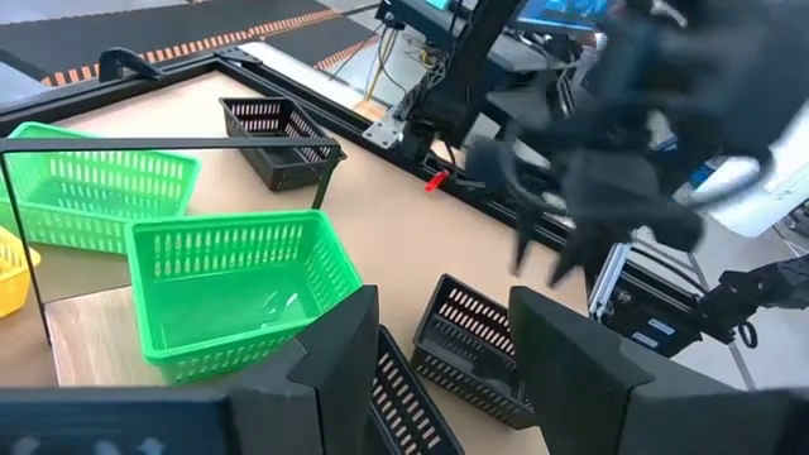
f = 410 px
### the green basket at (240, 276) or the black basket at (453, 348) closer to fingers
green basket

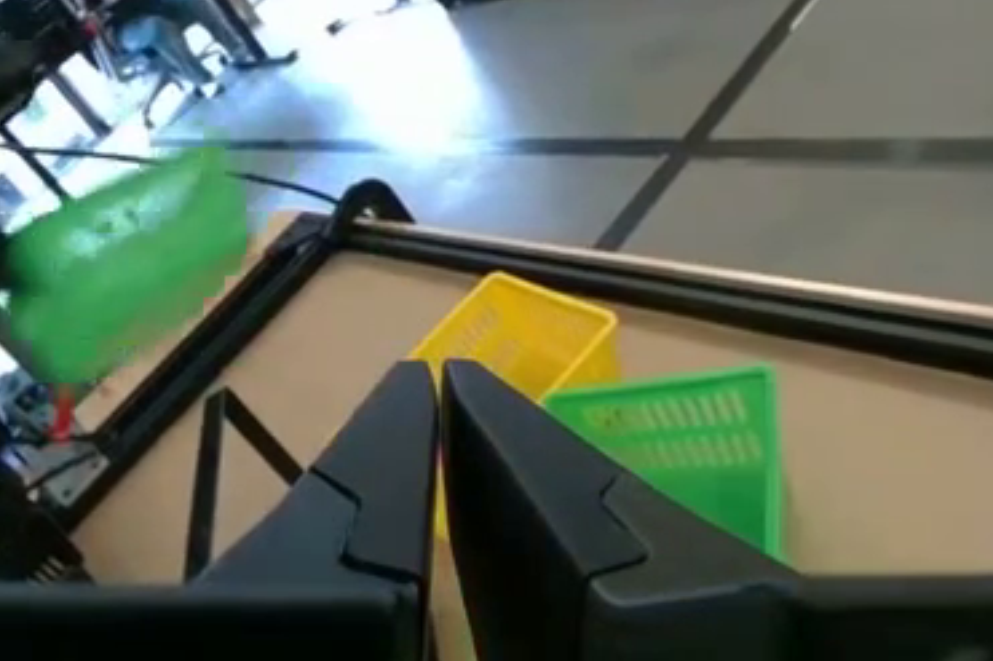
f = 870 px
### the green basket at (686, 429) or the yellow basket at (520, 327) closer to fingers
green basket

